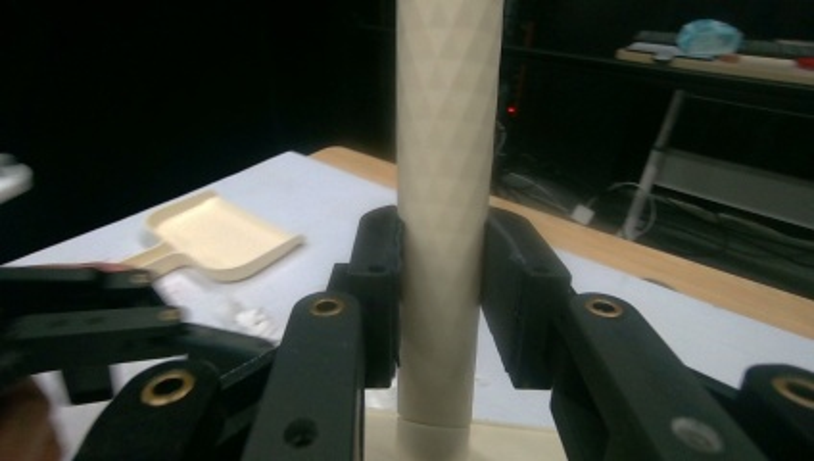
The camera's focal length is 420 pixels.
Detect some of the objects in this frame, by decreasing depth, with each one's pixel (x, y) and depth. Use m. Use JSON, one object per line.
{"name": "light blue plastic bag", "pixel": [699, 37], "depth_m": 1.034}
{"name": "beige plastic dustpan", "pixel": [204, 231], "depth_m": 0.479}

